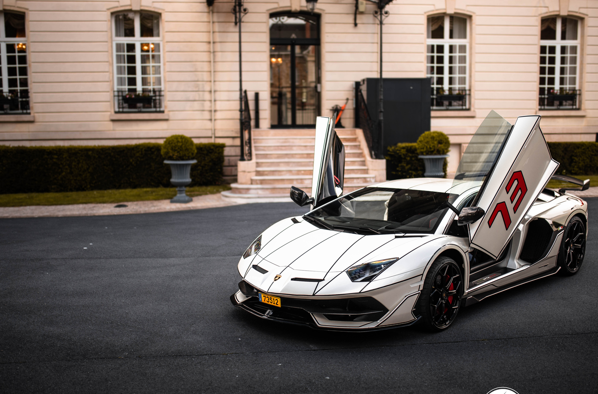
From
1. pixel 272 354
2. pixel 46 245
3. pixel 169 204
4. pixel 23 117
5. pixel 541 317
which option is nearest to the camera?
pixel 272 354

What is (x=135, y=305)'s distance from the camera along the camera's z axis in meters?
5.44

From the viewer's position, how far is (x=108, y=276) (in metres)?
6.57

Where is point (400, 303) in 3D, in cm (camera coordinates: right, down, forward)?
(80, 84, 430)

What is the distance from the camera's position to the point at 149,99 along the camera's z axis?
17240 mm

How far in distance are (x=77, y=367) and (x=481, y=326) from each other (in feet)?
10.9

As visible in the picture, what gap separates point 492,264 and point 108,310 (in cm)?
378

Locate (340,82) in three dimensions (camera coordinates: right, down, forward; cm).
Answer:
(134, -368, 1768)

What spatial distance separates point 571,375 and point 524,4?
57.0 ft

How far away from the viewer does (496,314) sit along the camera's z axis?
5.10m

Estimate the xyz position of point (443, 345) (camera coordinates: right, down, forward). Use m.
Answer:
(1.15, 1.18, 4.36)

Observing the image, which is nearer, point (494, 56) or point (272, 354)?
point (272, 354)

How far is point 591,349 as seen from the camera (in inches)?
166

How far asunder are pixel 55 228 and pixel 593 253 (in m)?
8.75

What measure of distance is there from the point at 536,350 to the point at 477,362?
0.56 meters

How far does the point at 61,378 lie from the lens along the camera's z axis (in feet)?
12.5

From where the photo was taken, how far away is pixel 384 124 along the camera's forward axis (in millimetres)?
15955

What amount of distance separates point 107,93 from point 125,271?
37.8 ft

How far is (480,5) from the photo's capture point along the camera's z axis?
1819 cm

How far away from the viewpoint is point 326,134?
20.4 ft

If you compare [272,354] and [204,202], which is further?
[204,202]

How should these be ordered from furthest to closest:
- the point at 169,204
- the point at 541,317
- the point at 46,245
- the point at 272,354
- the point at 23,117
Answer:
the point at 23,117 → the point at 169,204 → the point at 46,245 → the point at 541,317 → the point at 272,354
